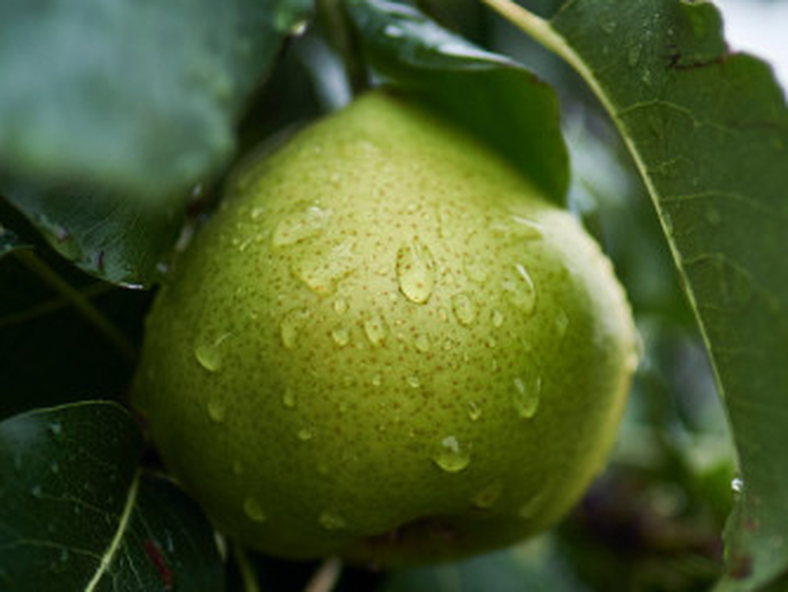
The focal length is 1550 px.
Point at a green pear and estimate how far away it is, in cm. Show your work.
Position in the image: (385, 345)
Edges: (140, 369), (631, 331)
Apparent size = √((631 − 140)² + (369 − 331)²) = 492 px
Physical size ≈ 6.2 cm
Distance = focal length × physical size / apparent size = 1550 × 6.2 / 492 = 19.5 cm
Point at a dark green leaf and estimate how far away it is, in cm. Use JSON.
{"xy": [730, 244], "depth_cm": 18.8}
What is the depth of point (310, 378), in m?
0.19
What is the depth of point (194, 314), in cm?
19.6
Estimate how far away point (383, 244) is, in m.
0.19
